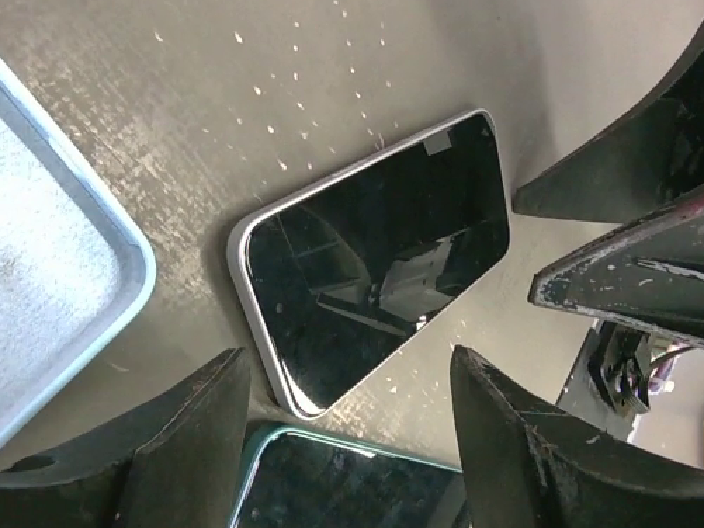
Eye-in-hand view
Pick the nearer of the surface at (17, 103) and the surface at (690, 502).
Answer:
The surface at (690, 502), by the look of it.
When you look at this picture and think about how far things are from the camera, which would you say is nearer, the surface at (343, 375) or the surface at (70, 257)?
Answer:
The surface at (70, 257) is nearer.
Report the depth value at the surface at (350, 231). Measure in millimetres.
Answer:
Somewhere near 186 mm.
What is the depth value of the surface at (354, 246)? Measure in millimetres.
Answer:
I'd estimate 188 mm.
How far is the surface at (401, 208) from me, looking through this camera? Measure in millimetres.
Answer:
It's about 204 mm away.
